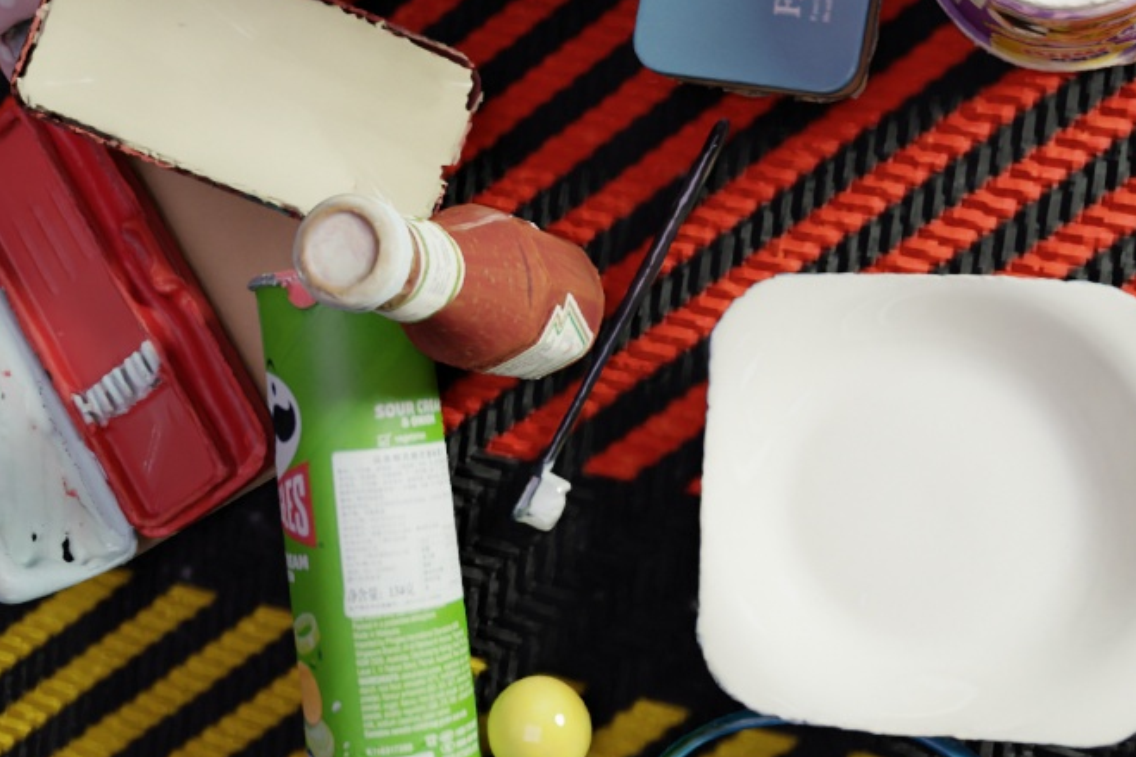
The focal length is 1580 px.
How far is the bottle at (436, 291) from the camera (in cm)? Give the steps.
Edge pixels: (296, 230), (597, 330)
Real size ≈ 11.0 cm
Size in pixels = √((597 - 296)² + (330 - 230)²) = 317 px
Depth = focal length · real size / size in pixels = 1580 · 11.0 / 317 = 54.8 cm
